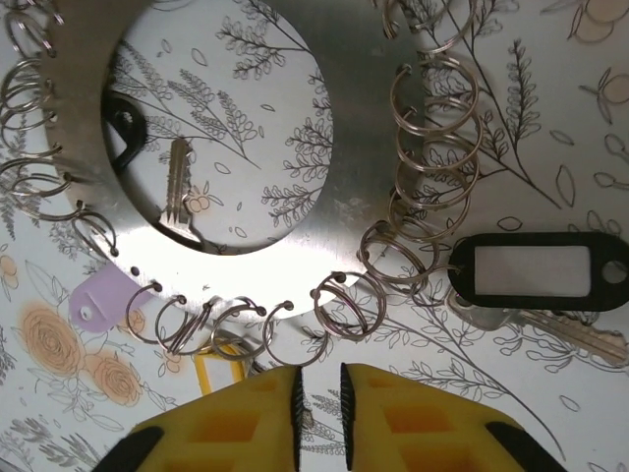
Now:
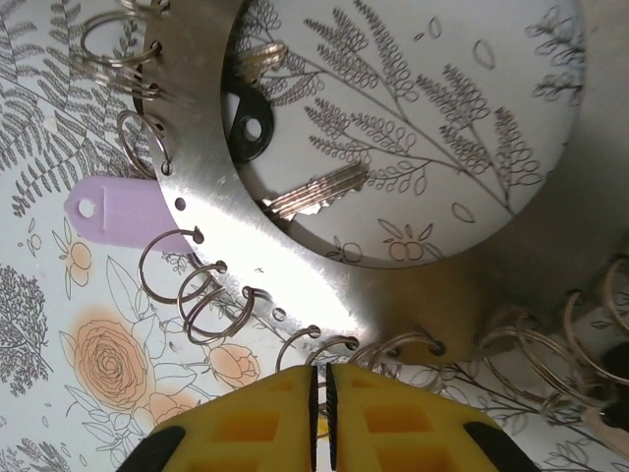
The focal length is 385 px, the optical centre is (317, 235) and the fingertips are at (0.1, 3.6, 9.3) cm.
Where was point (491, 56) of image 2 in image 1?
[204, 58]
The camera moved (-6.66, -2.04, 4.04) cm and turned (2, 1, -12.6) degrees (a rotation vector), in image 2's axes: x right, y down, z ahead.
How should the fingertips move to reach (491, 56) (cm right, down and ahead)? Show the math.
Match in image 1: (204, 58)
Lens distortion: small
Without the rotation = (204, 58) rotated by (-2, -1, 12.6) degrees = (238, 52)
Disparity in x = 238 - 491 = -253 px
Pixels from centre = 238 - 317 = -79 px
Depth = (focal length * move right - pixels from centre * move ahead) / disparity = (385 * (-6.66) - (-79) * 4.04) / (-253) = (-2564.1 - (-319.16)) / (-253) = -2244.94 / (-253) = 8.9 cm
Right of the camera = (x - centre x) * depth / focal length = (491 - 317) * 8.9 / 385 = 4.0 cm
Down from the camera = (y - centre y) * depth / focal length = (56 - 235) * 8.9 / 385 = -4.1 cm
From the fingertips = (right, down, depth) - fingertips = (4.0, -4.1, 8.9) - (0.1, 3.6, 9.3) = (3.9, -7.7, -0.4) cm
Between the fingers? no
